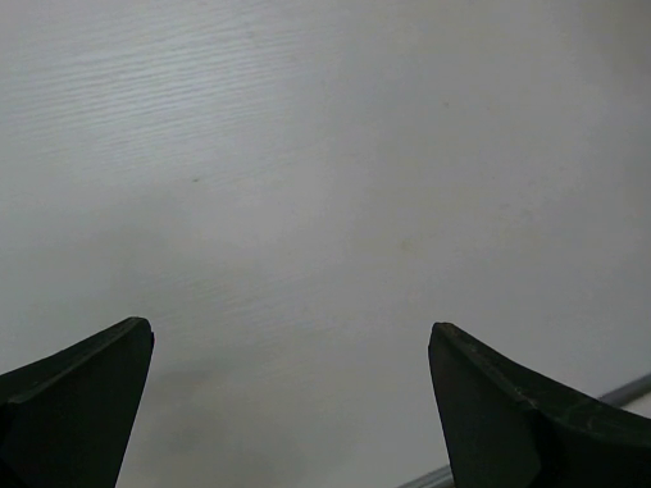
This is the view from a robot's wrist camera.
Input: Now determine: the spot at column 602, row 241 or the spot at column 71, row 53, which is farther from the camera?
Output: spot at column 602, row 241
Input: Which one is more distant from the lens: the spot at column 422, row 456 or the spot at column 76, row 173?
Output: spot at column 422, row 456
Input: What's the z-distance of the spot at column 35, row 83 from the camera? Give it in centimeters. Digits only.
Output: 32.8
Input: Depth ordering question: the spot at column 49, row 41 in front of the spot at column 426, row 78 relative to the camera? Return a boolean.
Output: true
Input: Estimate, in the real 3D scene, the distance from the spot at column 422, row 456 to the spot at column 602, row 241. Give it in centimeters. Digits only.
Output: 26.3
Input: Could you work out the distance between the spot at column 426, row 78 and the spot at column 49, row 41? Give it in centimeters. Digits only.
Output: 27.7
